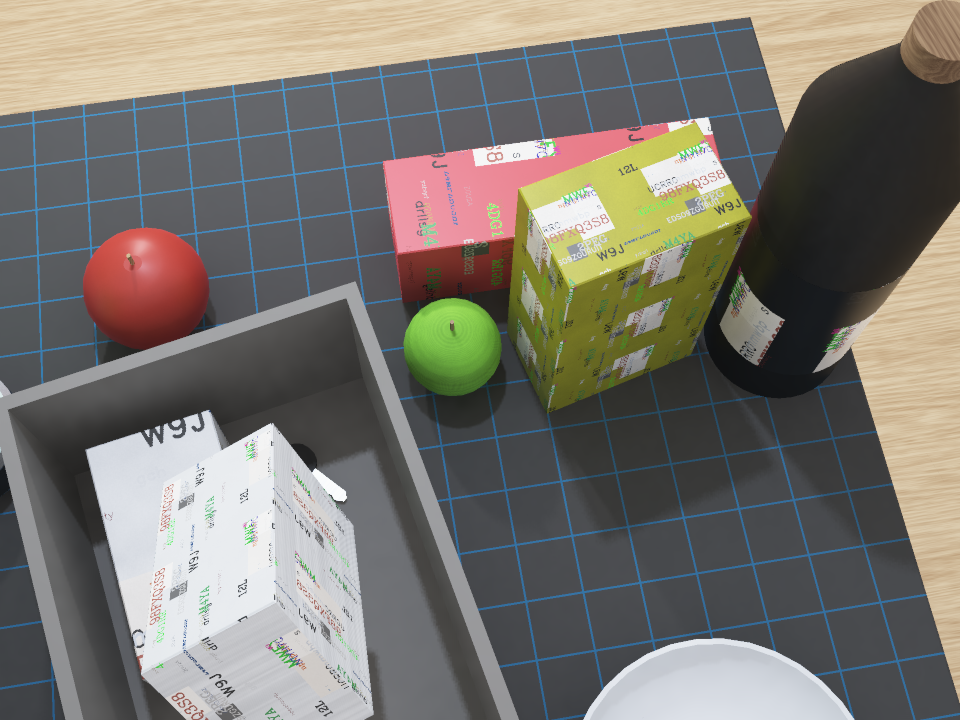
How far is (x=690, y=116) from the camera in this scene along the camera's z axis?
0.848m

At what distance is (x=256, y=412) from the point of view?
756 mm

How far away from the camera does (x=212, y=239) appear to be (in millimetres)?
807

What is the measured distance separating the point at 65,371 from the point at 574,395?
0.320 metres

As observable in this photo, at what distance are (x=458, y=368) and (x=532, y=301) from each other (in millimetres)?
70

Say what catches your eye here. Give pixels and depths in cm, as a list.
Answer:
- bottle [843,210]: 56.1 cm

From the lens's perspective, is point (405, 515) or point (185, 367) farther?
point (405, 515)

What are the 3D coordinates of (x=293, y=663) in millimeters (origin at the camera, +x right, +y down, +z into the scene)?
(-76, 124, 497)

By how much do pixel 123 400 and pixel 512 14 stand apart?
1087 millimetres

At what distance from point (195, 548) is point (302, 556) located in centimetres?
4.8

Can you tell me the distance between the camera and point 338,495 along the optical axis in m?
0.736

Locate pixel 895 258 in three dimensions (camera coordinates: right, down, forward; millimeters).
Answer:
(202, -49, 594)

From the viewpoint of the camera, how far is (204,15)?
5.289 feet

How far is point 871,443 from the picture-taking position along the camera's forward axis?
0.758 m

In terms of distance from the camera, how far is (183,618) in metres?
0.502

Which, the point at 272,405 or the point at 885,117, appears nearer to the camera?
the point at 885,117

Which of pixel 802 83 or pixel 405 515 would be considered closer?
pixel 405 515

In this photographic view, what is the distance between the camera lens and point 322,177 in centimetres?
82.6
